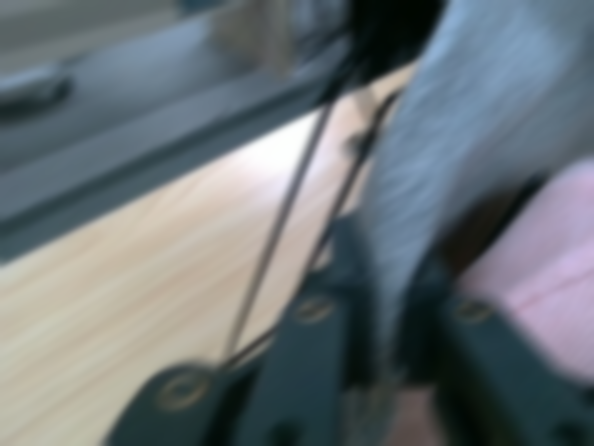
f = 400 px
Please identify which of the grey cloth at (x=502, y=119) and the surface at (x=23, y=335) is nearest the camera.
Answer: That's the grey cloth at (x=502, y=119).
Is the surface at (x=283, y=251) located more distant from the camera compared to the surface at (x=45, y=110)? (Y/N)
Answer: N.
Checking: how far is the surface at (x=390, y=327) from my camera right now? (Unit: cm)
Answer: Looks like 8.3 cm.
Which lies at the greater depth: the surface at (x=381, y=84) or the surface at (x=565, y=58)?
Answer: The surface at (x=381, y=84) is the farther one.
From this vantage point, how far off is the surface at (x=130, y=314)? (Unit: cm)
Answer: 29.8 cm or so.
